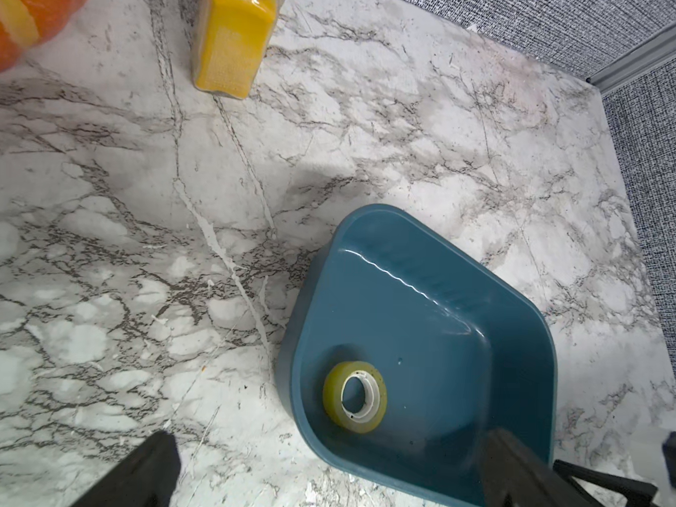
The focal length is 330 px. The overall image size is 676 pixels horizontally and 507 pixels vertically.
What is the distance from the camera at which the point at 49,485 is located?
0.166m

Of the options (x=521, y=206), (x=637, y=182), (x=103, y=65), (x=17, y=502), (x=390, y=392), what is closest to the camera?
(x=17, y=502)

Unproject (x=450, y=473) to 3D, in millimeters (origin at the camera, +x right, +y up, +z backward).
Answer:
(95, -175, -286)

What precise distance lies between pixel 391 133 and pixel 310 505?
0.314 metres

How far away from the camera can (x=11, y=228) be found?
178 millimetres

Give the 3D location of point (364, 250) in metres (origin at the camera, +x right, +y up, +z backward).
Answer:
(0.023, 0.002, -0.289)

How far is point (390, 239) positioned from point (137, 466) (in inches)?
8.74

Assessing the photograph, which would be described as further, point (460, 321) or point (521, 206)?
point (521, 206)

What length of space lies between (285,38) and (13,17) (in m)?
0.205

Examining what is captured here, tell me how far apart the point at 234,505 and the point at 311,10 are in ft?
1.282

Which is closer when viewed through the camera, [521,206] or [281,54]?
[281,54]

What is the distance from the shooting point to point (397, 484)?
0.654 ft

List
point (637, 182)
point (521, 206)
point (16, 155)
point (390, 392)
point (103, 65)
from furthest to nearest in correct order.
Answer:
point (637, 182) → point (521, 206) → point (390, 392) → point (103, 65) → point (16, 155)

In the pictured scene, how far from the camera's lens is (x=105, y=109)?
21.4cm

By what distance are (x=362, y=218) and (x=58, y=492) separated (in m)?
0.225

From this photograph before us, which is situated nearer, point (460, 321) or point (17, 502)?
point (17, 502)

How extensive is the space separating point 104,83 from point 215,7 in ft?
0.309

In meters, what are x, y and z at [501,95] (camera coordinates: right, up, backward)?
(0.223, 0.203, -0.471)

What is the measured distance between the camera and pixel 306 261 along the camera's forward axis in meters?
0.270

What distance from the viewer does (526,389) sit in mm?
307

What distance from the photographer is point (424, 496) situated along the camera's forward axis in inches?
8.13

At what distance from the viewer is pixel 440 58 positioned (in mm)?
415

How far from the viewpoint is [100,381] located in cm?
18.6
